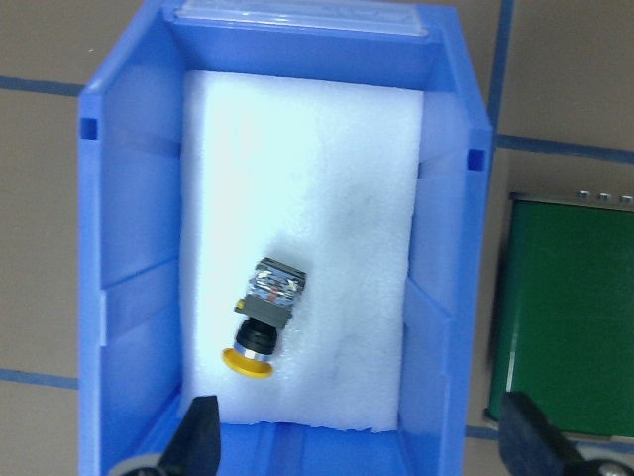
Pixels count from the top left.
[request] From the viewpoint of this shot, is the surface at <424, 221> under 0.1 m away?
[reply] nope
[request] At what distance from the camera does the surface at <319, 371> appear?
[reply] approximately 0.343 m
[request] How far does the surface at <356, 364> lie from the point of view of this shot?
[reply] approximately 0.343 m
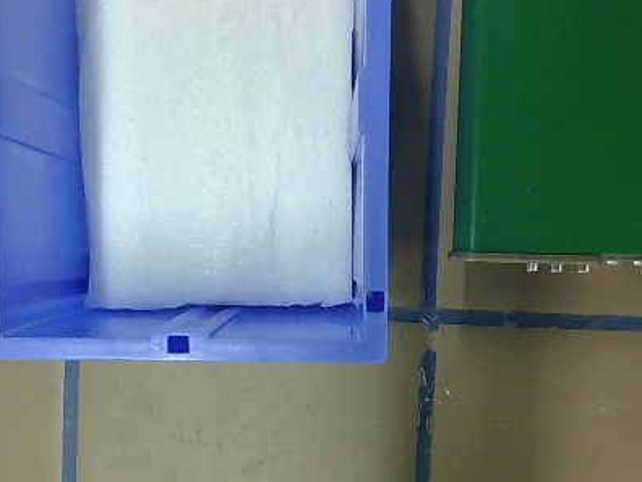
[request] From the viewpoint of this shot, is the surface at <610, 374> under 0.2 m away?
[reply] nope
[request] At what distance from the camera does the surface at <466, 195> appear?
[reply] approximately 0.424 m
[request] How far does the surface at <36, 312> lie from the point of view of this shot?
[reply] approximately 0.398 m
